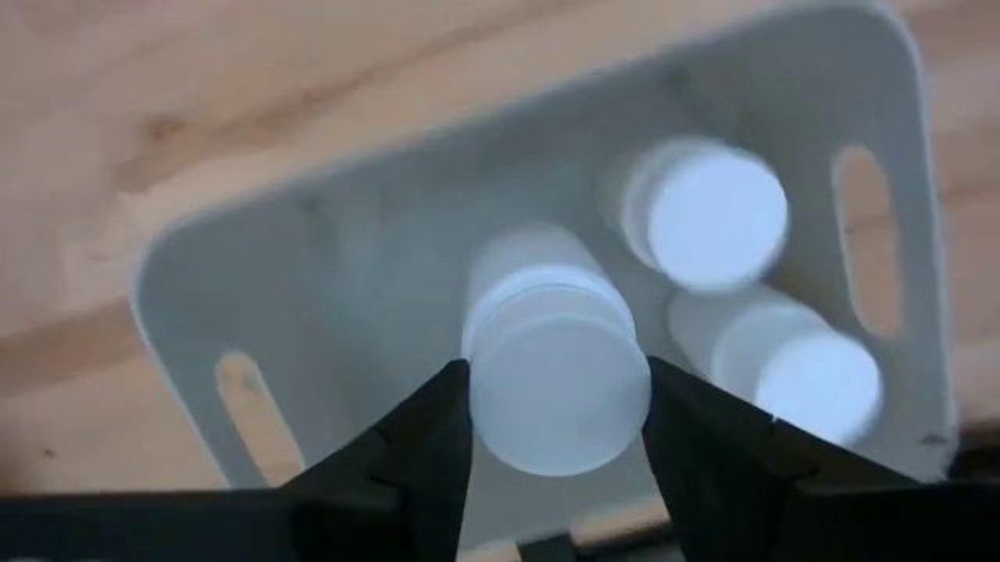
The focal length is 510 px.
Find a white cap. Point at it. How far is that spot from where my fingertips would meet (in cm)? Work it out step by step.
Where the fingertips would meet: at (551, 374), depth: about 11.0 cm
White cap: at (821, 380), depth: about 13.6 cm
Forward = object depth - fingertip depth = 13.6 - 11.0 = 2.6 cm
Right of the fingertips: about 7.6 cm
Down from the fingertips: about 0.6 cm
Total distance = sqrt(forward^2 + right^2 + down^2) = sqrt(2.6^2 + 7.6^2 + 0.6^2) = 8.1 cm
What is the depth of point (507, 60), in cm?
18.3
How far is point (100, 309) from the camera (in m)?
0.207
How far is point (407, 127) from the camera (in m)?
0.189
